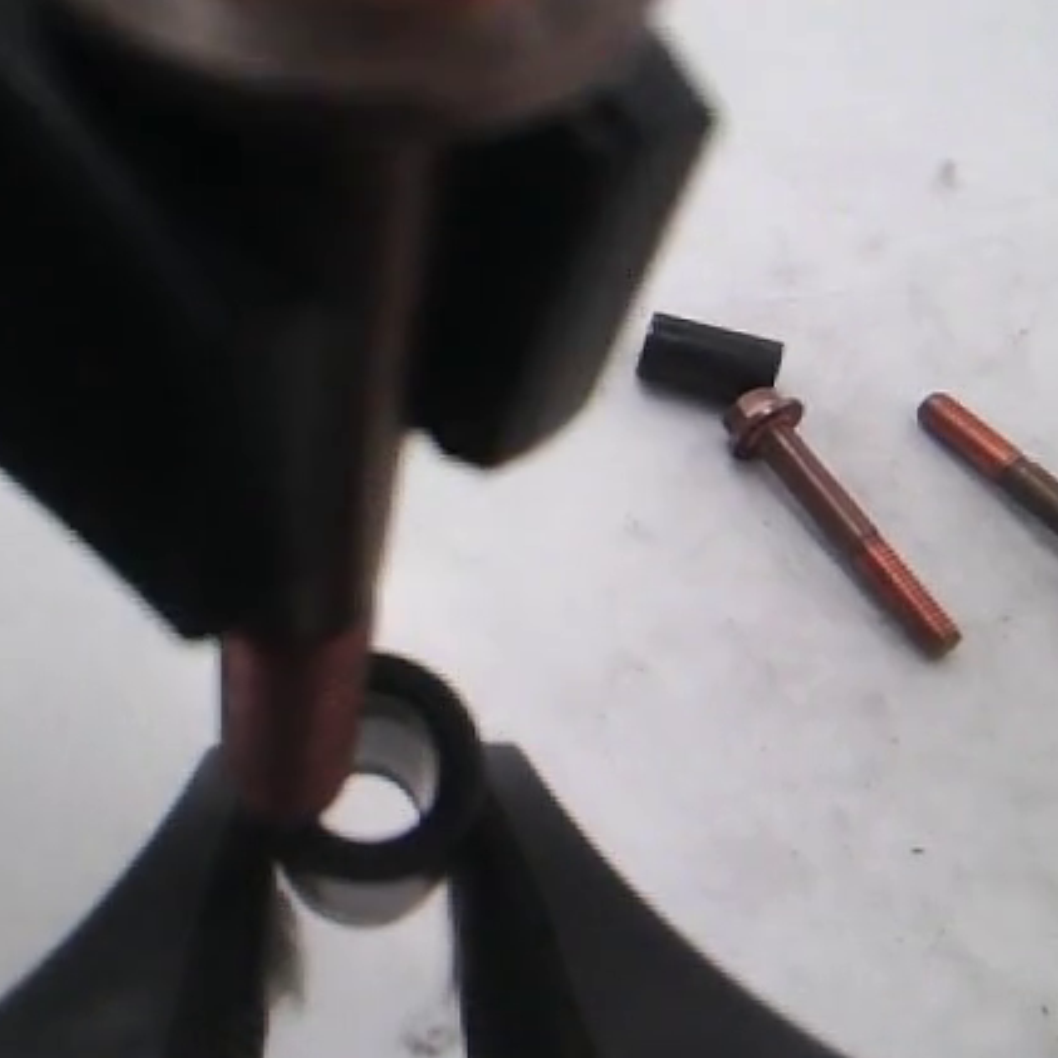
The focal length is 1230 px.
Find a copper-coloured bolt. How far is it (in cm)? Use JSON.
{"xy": [765, 420], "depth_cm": 30.4}
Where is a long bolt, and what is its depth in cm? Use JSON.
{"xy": [948, 420], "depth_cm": 31.1}
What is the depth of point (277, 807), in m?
0.093
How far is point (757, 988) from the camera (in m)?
0.236
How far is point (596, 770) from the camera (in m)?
0.262
